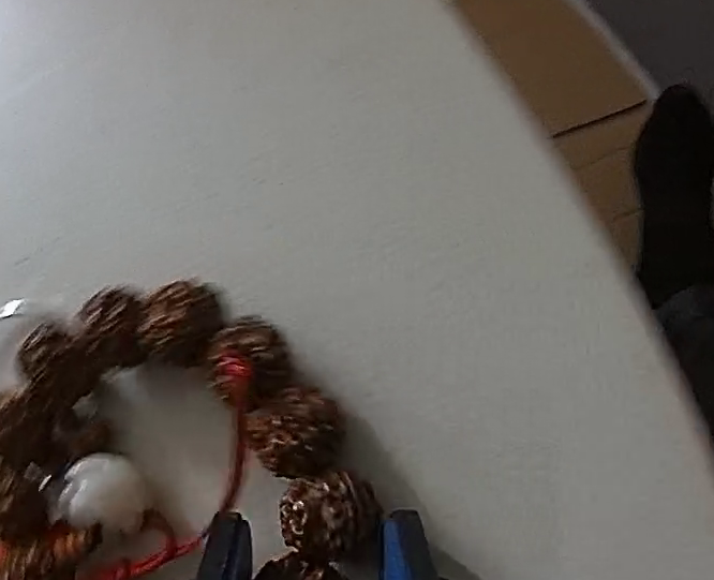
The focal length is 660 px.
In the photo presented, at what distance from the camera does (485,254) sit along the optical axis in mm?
136

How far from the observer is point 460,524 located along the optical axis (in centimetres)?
11.7

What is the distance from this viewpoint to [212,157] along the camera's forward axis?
0.16 meters

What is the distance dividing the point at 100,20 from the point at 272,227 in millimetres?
109

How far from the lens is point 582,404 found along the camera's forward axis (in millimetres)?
121

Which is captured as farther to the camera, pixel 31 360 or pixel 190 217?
pixel 190 217

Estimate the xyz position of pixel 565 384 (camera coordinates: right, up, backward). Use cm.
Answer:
(4.1, -1.8, -12.3)

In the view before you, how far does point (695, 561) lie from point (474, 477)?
0.05 m

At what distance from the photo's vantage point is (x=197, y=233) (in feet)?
0.50

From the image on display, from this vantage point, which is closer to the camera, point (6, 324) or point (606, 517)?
point (606, 517)

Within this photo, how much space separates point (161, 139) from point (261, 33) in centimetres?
4.1

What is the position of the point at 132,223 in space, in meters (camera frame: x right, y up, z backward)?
(-0.056, 0.018, -0.159)

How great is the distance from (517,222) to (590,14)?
27.03 inches

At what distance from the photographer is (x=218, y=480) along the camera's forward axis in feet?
0.42

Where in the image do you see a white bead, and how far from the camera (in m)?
(101, 486), 0.123 m

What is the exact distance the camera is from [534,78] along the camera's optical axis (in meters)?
0.67

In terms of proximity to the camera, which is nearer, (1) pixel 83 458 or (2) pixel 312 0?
(1) pixel 83 458

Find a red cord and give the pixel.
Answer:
(113,573)

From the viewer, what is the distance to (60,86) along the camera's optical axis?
0.19 m
